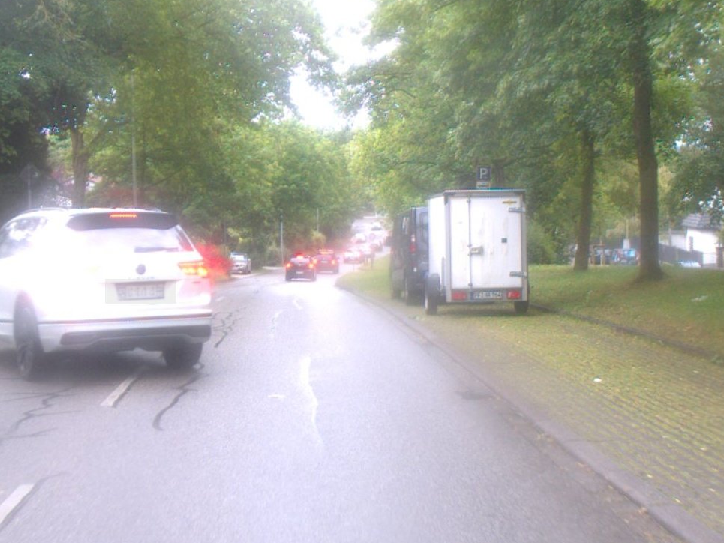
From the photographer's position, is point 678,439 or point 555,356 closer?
point 678,439

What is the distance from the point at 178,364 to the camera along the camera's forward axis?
1157cm

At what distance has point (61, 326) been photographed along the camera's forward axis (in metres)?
11.2

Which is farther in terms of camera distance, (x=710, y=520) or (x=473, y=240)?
(x=473, y=240)

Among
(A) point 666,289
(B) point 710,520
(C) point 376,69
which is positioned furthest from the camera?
(C) point 376,69

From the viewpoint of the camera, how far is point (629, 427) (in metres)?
8.97

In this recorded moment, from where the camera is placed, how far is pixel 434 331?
17375 mm

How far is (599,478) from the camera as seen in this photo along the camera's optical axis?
7501mm

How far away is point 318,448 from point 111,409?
7.73ft

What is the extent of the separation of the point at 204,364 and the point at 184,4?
19501mm

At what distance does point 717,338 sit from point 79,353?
7.06m

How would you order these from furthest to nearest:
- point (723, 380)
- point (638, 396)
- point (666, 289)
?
point (666, 289)
point (723, 380)
point (638, 396)

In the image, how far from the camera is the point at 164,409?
32.3ft

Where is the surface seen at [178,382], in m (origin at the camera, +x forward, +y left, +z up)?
(11.60, 1.76, -1.01)

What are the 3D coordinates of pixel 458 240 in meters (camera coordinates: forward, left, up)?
(20.46, -1.61, 0.50)

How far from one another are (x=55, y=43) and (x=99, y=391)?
1707cm

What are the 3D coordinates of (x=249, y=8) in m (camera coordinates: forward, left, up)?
(29.38, 2.75, 6.14)

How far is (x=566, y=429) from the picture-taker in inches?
351

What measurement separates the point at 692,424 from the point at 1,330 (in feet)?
24.6

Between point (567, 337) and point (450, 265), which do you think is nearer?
point (567, 337)

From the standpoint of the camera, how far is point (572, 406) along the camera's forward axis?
399 inches

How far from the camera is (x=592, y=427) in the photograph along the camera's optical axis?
9083mm

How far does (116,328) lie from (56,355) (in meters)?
0.66
